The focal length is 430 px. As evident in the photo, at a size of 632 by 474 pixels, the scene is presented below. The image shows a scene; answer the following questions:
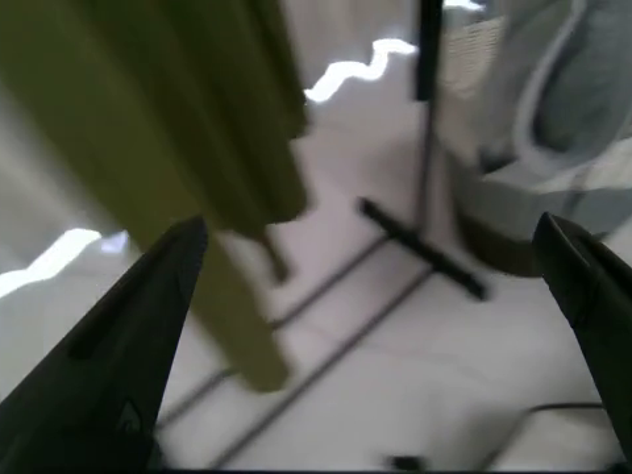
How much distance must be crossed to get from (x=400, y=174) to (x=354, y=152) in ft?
0.522

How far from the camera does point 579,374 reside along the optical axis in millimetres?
822

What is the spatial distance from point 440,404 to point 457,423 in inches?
1.76

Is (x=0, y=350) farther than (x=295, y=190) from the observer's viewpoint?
Yes

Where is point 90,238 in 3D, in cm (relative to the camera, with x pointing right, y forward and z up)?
(-60.9, 118.3, -0.6)

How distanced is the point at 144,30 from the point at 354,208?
0.859 metres

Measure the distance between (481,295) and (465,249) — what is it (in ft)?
0.396

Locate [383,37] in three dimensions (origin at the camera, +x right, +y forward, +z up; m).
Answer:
(0.238, 1.493, 0.698)

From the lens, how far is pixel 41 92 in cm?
22.5

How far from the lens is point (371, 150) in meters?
1.257

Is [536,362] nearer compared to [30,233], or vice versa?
[536,362]

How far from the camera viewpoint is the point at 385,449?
2.625 ft

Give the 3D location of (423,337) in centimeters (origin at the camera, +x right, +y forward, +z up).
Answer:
(23.2, 91.6, -21.8)

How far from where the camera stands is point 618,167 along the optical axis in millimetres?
665

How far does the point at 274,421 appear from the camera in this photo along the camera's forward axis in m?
0.854

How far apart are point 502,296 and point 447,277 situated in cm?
12.7

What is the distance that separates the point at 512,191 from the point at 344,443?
565 millimetres

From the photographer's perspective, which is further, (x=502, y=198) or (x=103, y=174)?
(x=502, y=198)

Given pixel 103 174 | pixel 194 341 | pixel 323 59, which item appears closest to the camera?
pixel 103 174

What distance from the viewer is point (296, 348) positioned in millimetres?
935

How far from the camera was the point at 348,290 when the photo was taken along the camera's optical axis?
0.997m

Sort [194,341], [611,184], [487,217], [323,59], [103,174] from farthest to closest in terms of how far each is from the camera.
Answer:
[323,59] → [194,341] → [487,217] → [611,184] → [103,174]

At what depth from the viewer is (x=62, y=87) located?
228 mm
